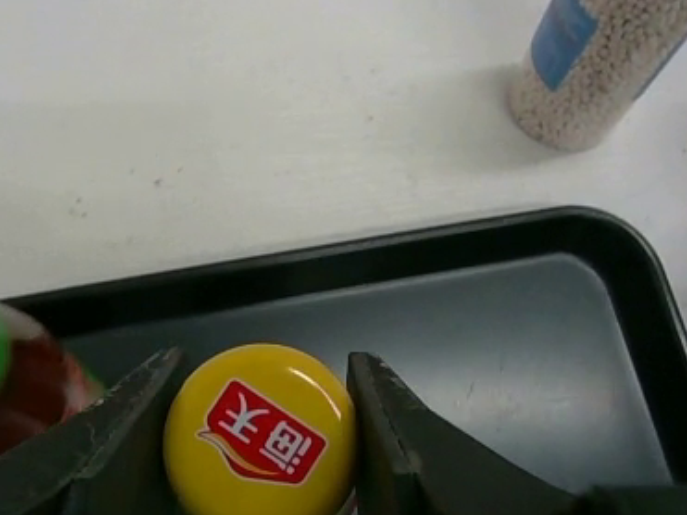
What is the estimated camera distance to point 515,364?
13.38 inches

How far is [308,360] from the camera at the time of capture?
123 millimetres

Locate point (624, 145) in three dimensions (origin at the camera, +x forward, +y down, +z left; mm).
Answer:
(390, -58, -146)

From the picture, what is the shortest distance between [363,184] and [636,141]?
0.147 meters

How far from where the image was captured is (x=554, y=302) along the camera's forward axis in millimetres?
353

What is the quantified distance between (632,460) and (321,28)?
26.8cm

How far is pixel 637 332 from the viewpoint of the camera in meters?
0.346

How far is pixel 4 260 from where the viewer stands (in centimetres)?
33.6

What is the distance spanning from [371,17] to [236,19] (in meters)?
0.075

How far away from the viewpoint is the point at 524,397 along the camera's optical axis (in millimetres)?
334

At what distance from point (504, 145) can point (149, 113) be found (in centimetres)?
18.5

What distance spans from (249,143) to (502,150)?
0.430ft

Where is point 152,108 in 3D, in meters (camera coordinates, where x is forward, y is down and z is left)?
(0.374, -0.078, 0.100)

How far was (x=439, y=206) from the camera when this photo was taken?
0.368 meters

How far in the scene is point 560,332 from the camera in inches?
13.67

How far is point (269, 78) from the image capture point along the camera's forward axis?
386 mm

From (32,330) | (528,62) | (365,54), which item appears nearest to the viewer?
(32,330)

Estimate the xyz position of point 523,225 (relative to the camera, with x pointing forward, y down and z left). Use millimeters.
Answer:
(344, -15, -83)

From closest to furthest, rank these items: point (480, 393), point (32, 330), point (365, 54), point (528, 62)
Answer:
point (32, 330) < point (480, 393) < point (528, 62) < point (365, 54)

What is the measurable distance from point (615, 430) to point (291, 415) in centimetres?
25.9

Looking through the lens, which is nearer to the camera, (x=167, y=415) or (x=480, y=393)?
(x=167, y=415)

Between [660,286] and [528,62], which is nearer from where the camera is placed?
[660,286]
